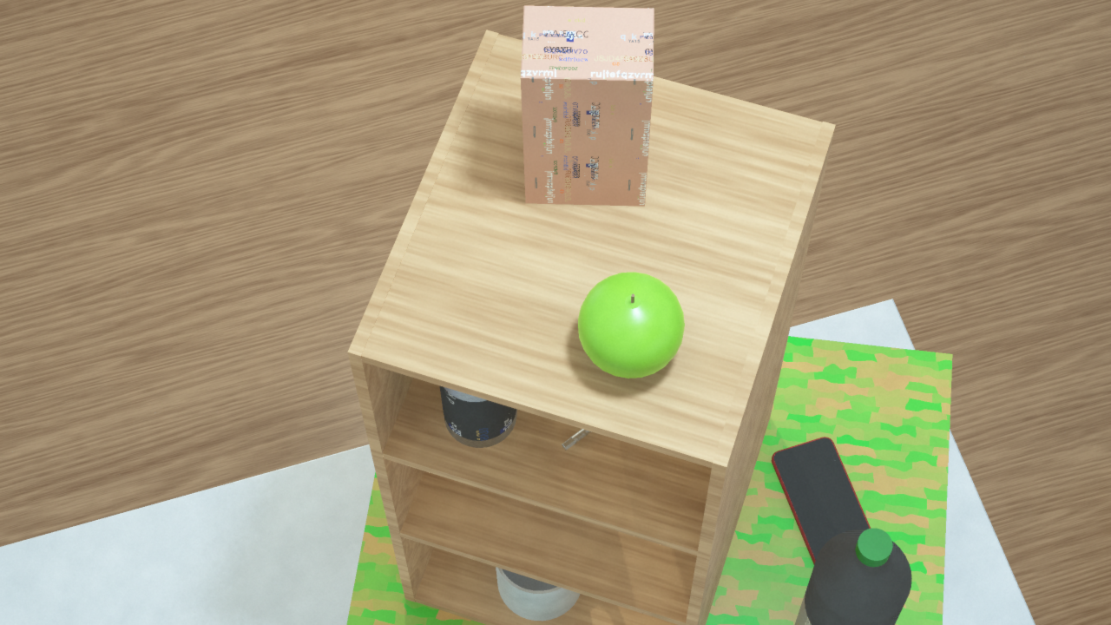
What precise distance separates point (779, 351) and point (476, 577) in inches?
16.37

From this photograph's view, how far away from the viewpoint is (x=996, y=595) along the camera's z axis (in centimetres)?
194.9

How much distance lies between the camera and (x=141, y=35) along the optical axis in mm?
3301

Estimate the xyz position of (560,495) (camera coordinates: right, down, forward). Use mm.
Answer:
(4, 153, 1592)

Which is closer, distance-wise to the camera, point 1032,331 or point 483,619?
point 483,619

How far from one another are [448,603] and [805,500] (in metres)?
0.387

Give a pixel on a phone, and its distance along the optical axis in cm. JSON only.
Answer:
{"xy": [818, 492], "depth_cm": 199.3}

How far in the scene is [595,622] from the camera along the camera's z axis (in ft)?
6.321

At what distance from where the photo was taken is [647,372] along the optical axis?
140.2 centimetres

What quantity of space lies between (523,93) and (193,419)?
1712mm

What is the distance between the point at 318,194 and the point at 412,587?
1.347 m

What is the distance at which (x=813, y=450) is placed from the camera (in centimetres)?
201.6

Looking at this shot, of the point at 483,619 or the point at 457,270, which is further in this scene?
the point at 483,619

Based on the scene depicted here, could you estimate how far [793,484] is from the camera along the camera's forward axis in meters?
1.998

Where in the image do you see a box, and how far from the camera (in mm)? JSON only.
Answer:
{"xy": [587, 104], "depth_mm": 1380}

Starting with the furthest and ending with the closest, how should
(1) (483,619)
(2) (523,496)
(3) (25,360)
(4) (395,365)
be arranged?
(3) (25,360) → (1) (483,619) → (2) (523,496) → (4) (395,365)

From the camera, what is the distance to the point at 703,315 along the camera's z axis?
1.460 metres

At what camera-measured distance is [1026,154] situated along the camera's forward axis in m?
3.176

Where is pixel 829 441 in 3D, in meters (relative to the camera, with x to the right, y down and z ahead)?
(0.291, 0.137, 2.020)
